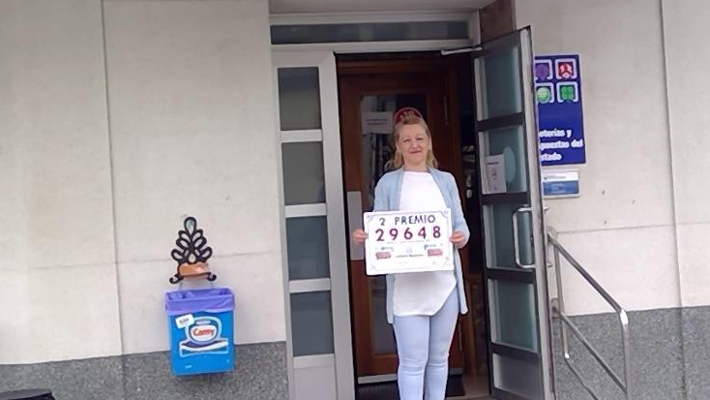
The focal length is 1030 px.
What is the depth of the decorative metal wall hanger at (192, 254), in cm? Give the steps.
Edges: (191, 216), (191, 280)
True span ≈ 35.7 cm
Span in the image = 280 - 216 = 64 px
Distance from the camera = focal length * true span / span in the image = 1030 * 35.7 / 64 = 574.5 cm
